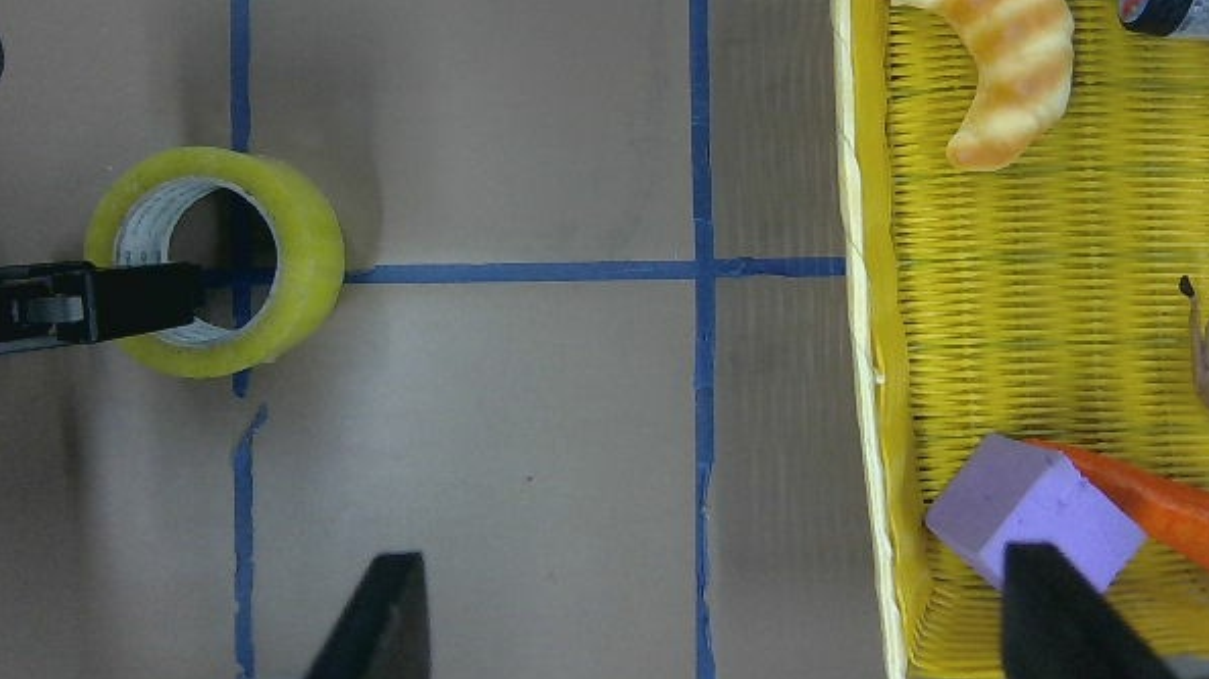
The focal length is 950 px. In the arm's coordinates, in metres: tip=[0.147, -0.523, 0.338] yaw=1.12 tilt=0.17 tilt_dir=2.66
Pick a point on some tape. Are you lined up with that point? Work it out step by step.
Tape: pixel (133, 221)
Spot straight below the gripper: (666, 381)
Gap right in the image ≈ -0.256 m
Gap up in the image ≈ 0.087 m
Image right, in the arm's axes = (cos(yaw), sin(yaw)) = (cos(1.12), sin(1.12)) = (0.436, 0.900)
Image up, in the arm's axes = (-sin(yaw), cos(yaw)) = (-0.900, 0.436)
Move = gap right × image right + gap up × image up = -0.256 × (0.436, 0.900) + 0.087 × (-0.900, 0.436) = (-0.190, -0.192) m
Target = tip + move = (0.147, -0.523) + (-0.190, -0.192) = (-0.043, -0.715) m
Distance to move = √((-0.190)² + (-0.192)²) = 0.270 m
Lined up (within 0.02 m)? 0.270 ≥ 0.02, so no
